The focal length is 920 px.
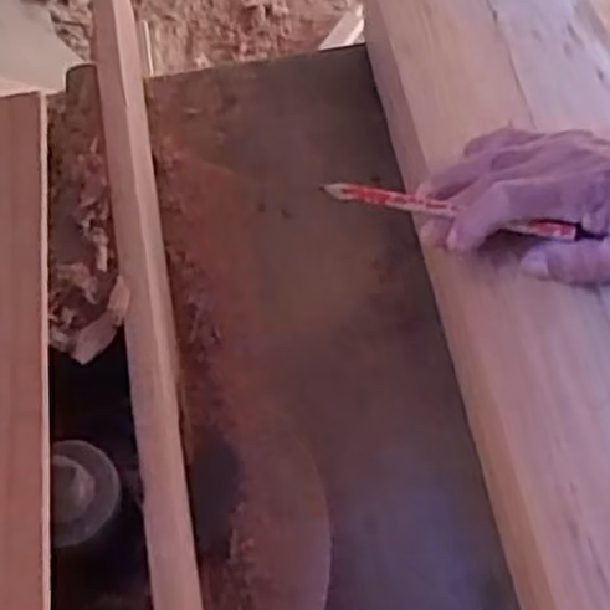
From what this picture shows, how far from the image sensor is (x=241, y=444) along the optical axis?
0.585 metres

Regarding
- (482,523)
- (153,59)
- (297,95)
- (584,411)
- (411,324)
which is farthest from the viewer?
(153,59)

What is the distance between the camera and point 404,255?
2.113ft

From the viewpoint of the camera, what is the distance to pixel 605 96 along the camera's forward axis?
60.0 cm

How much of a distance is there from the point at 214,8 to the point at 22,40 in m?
0.365

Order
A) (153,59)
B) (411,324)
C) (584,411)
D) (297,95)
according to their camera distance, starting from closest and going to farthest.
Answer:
1. (584,411)
2. (411,324)
3. (297,95)
4. (153,59)

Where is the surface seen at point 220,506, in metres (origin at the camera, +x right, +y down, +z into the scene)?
(-0.050, 0.117, 0.564)

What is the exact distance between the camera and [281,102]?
27.16 inches

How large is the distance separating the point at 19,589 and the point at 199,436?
0.682 ft

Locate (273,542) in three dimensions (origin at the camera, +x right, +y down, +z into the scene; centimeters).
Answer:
(-1.8, 13.7, 56.0)

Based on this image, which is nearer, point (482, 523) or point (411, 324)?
point (482, 523)

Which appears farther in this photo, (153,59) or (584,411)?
(153,59)

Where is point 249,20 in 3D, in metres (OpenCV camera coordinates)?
(-0.107, -0.542, 1.691)

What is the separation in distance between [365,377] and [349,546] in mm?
107

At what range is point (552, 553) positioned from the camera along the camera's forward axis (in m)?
0.487

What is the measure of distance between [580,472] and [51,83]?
1.377 metres

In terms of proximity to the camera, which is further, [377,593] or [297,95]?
[297,95]

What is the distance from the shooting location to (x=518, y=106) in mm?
610

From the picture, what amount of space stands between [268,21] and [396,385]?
122.8 cm

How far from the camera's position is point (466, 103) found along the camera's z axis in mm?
613

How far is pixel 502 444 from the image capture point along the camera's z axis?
0.545 m

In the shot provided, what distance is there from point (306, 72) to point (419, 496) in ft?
1.079

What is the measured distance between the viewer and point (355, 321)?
2.054 feet
